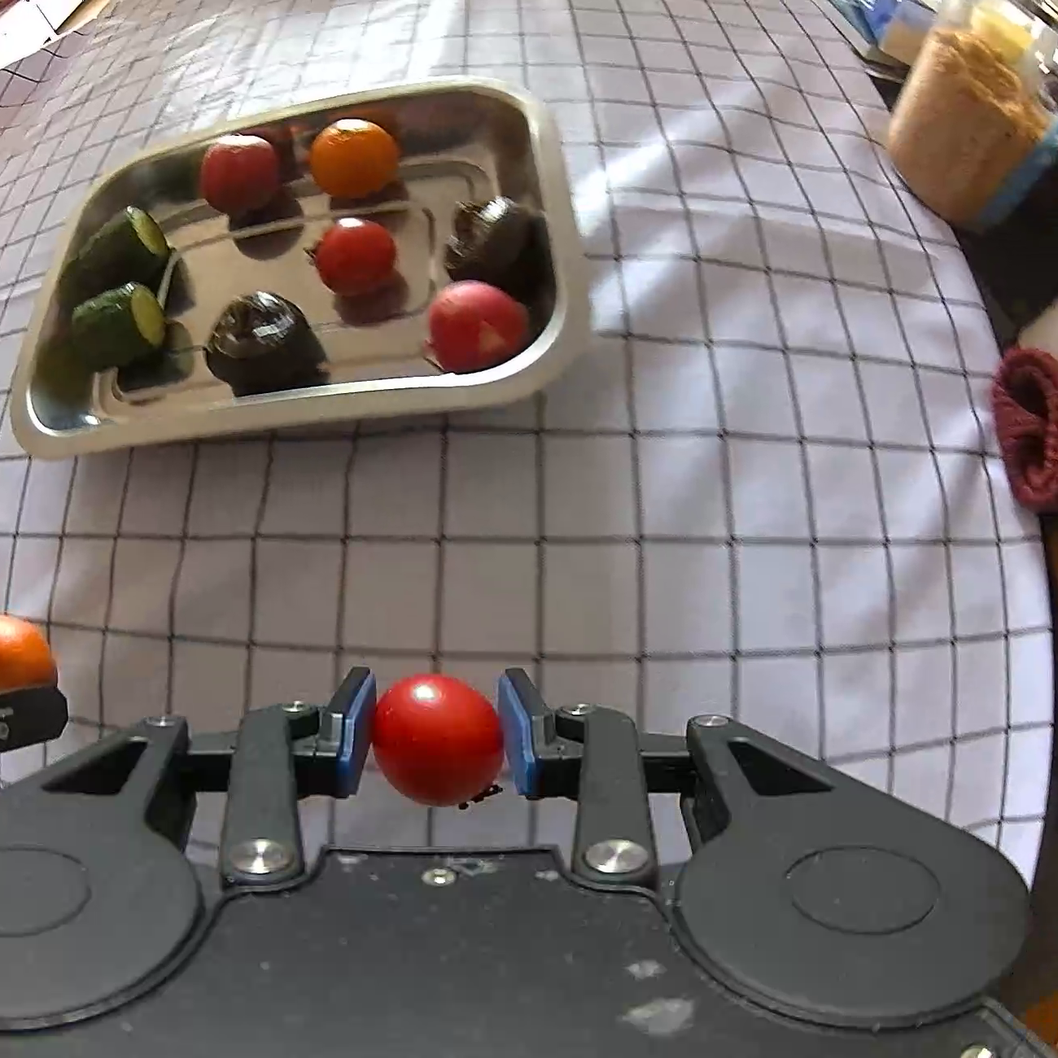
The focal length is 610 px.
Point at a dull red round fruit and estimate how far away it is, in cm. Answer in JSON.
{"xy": [474, 321], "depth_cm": 20.3}
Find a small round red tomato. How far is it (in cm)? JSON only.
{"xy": [438, 740], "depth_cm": 11.2}
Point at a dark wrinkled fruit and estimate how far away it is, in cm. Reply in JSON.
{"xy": [262, 347], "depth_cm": 22.1}
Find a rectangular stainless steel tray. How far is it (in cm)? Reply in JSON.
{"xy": [474, 141], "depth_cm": 25.2}
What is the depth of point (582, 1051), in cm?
3.3
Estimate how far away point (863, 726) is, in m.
0.181
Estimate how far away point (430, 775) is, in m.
0.112
